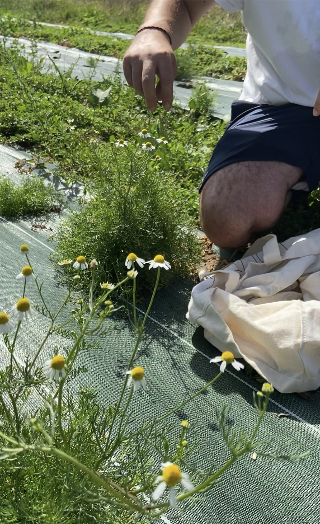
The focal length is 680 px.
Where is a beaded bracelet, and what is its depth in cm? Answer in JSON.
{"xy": [158, 29], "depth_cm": 139.8}
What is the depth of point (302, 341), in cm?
112.0
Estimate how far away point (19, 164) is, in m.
1.74
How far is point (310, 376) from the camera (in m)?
1.12
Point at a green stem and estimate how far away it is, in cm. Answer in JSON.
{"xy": [132, 357], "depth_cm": 88.5}
